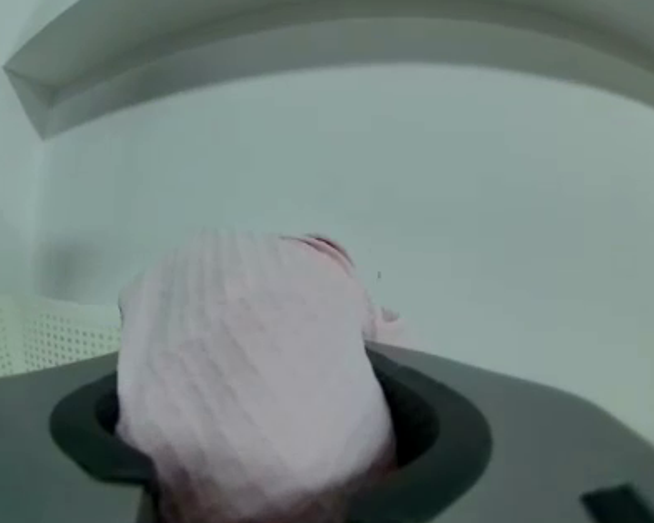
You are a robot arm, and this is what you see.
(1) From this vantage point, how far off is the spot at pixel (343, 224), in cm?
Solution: 31.5 centimeters
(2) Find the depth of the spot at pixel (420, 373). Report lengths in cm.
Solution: 8.4 centimeters
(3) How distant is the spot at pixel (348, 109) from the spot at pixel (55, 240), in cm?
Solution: 61.2 centimeters
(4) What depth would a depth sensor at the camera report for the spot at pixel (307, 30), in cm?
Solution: 29.6 centimeters
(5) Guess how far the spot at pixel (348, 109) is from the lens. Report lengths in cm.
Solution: 30.6 centimeters
